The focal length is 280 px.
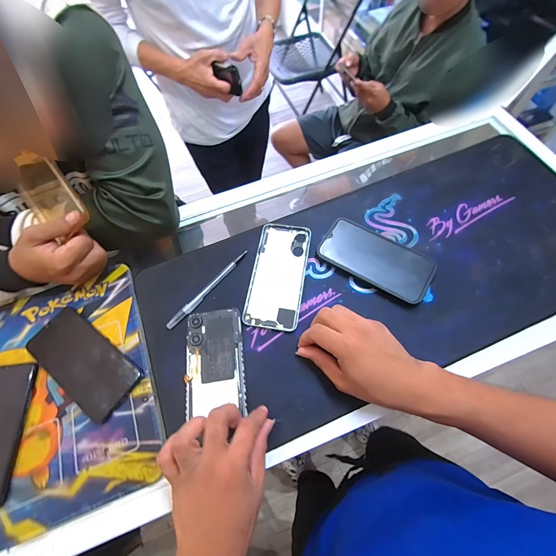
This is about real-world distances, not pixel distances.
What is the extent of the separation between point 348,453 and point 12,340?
1.26 m

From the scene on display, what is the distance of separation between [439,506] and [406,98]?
47.23 inches

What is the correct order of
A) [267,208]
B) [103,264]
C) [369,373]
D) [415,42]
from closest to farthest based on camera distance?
[369,373]
[103,264]
[415,42]
[267,208]

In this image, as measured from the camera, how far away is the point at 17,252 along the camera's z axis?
36.0cm

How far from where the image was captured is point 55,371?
0.37 meters

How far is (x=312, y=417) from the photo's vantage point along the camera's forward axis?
0.34 metres

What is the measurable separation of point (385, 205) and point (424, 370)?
0.27m

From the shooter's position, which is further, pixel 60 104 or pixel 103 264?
pixel 103 264

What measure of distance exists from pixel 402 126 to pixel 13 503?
1.35 m

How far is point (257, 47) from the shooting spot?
2.243 ft

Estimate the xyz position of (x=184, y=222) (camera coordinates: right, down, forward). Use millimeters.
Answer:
(-160, -95, 489)

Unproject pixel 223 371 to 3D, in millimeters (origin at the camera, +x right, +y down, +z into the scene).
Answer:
(-69, 117, 358)

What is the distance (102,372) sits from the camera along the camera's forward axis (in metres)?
0.37

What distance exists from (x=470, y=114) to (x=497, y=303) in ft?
3.38

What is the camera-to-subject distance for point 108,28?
0.35 m

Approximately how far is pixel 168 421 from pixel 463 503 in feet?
1.08

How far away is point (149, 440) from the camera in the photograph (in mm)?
341

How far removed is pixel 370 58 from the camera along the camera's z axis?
110.0 cm

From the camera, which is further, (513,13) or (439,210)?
(513,13)

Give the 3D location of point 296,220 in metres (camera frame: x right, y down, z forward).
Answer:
(0.030, -0.093, 0.458)

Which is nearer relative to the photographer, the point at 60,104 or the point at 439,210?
the point at 60,104

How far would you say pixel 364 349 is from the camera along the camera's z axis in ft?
1.00

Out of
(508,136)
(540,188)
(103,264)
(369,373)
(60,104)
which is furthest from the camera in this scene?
(508,136)
